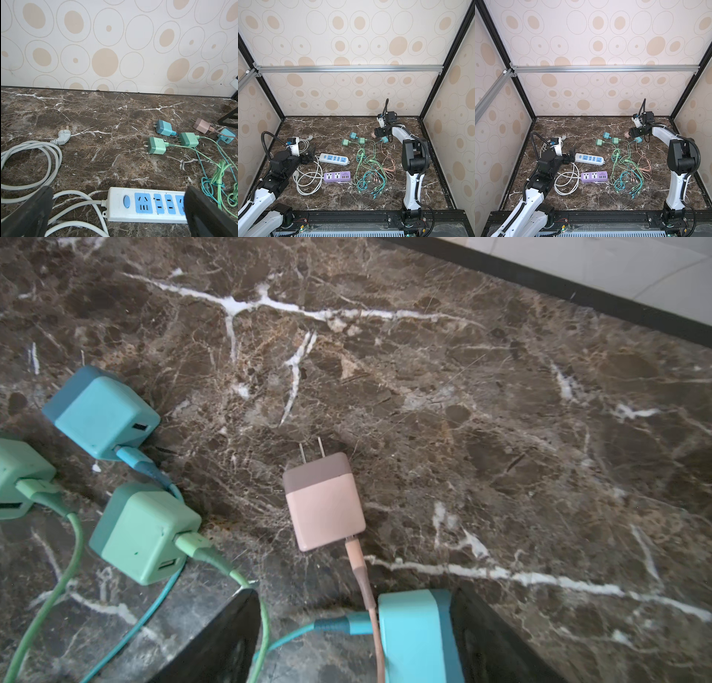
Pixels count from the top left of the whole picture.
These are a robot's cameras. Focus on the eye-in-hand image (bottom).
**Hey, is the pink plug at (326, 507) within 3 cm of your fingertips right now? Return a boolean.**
false

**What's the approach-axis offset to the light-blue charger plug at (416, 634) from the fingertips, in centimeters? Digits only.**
1.7

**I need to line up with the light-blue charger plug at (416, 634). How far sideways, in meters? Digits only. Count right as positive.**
+0.033

